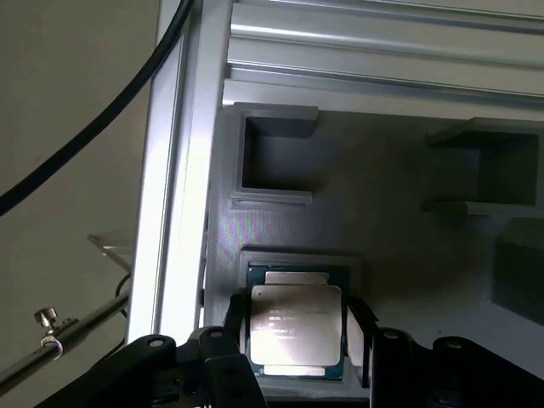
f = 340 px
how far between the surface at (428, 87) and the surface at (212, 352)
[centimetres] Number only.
16.2

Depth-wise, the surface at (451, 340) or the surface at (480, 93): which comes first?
surface at (451, 340)

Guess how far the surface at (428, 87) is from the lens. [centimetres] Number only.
17.1

